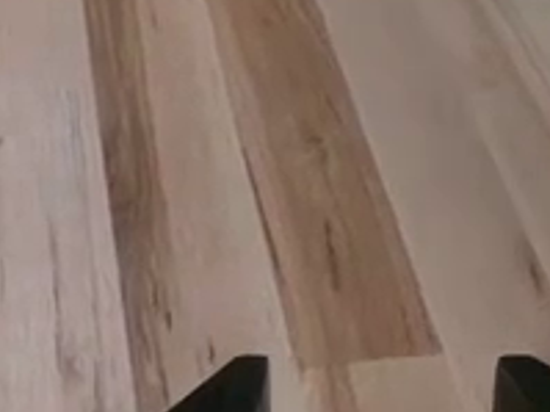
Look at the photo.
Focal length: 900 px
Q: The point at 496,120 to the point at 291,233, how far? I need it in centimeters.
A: 9.8cm.
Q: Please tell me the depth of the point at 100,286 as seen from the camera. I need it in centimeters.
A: 25.4cm.
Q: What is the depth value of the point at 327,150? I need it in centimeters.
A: 30.2cm.
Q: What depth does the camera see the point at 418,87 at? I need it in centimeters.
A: 33.1cm.
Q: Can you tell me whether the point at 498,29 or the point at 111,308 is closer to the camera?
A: The point at 111,308.
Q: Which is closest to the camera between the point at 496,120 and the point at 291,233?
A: The point at 291,233.
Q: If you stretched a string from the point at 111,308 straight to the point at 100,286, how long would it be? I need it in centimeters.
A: 0.8cm.
